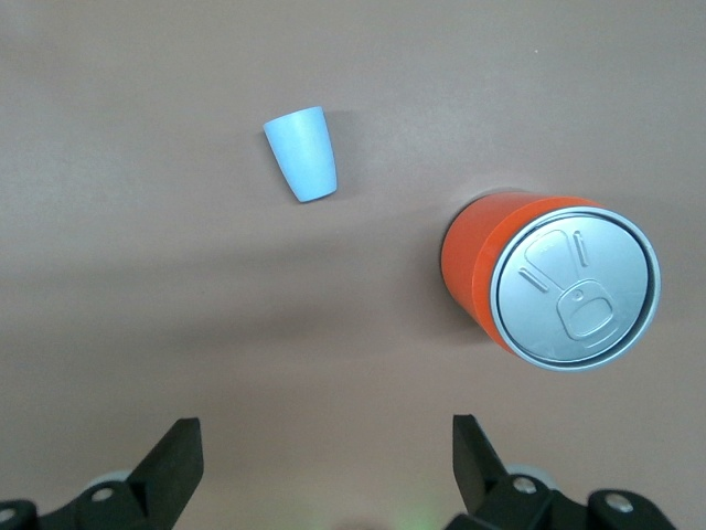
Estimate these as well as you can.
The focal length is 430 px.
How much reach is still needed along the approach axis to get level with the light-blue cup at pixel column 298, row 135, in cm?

37.6

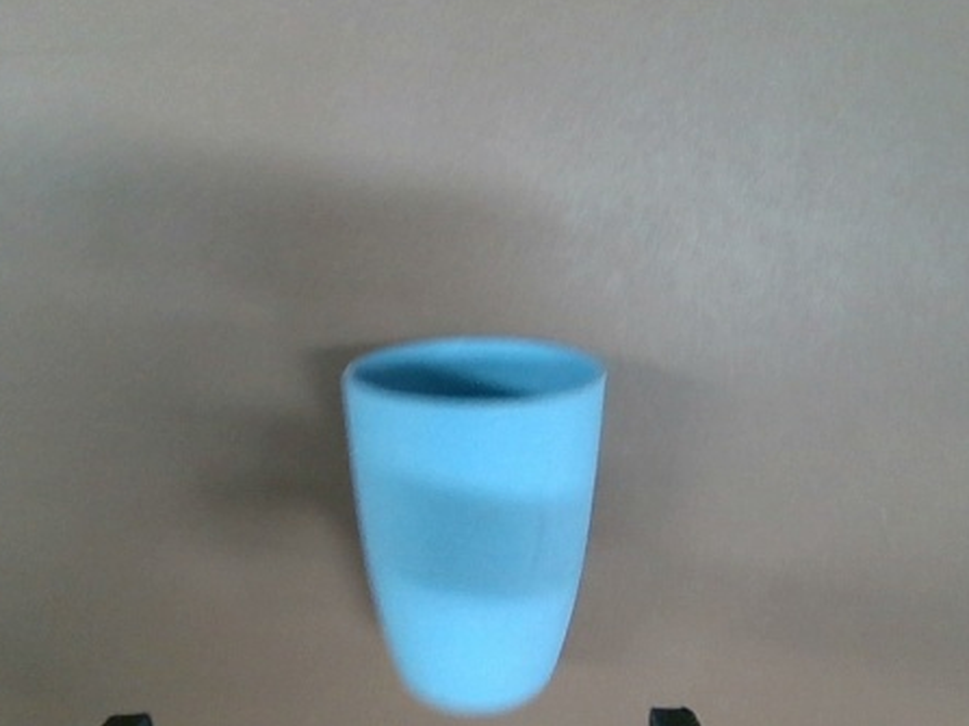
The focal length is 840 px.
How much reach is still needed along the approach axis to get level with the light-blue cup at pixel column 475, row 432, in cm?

7.0

